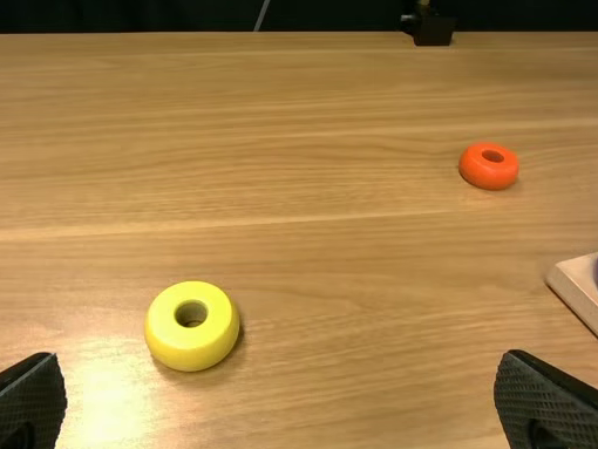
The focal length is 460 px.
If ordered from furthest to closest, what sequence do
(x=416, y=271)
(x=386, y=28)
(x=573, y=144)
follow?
(x=386, y=28), (x=573, y=144), (x=416, y=271)

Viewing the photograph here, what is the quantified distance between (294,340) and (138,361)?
0.266 ft

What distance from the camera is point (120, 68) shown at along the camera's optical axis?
1.541 feet

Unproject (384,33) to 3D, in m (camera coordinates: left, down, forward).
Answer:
(-0.109, -0.247, 0.594)

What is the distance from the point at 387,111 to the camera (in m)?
0.440

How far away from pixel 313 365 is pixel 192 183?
6.64 inches

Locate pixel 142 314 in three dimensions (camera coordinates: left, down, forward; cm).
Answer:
(8.7, 5.0, 25.0)

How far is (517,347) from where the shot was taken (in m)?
0.254

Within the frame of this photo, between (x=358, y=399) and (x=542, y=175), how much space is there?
26.1 centimetres

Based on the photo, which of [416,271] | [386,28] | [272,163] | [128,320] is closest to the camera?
[128,320]

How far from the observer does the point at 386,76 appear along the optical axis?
0.498 m

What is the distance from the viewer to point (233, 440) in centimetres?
20.5

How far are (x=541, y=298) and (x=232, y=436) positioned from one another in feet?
0.648

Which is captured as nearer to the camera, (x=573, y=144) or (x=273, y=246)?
(x=273, y=246)

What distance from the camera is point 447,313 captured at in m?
0.268

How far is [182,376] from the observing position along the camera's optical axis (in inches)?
8.85

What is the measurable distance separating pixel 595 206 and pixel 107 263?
1.151 ft

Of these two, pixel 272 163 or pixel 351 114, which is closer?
pixel 272 163

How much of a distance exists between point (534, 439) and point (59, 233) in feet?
0.955

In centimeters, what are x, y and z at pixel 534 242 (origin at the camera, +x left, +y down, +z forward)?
(-16.0, 1.2, 31.9)

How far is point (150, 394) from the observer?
0.711 feet

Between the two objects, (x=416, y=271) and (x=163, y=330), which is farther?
(x=416, y=271)

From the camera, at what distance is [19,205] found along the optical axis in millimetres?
306
